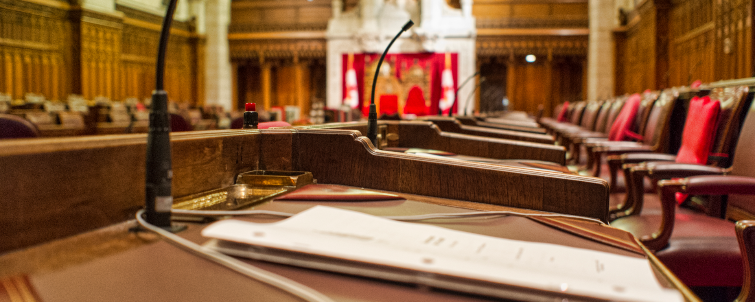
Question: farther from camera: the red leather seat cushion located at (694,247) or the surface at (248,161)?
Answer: The farther one is the red leather seat cushion located at (694,247).

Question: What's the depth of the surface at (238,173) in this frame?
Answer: I'd estimate 115.7 cm.

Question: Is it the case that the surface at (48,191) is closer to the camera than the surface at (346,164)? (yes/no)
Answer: yes

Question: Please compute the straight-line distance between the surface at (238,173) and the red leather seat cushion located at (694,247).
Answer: 118.1 cm

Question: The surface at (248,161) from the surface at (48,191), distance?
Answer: I get 44.9 cm.

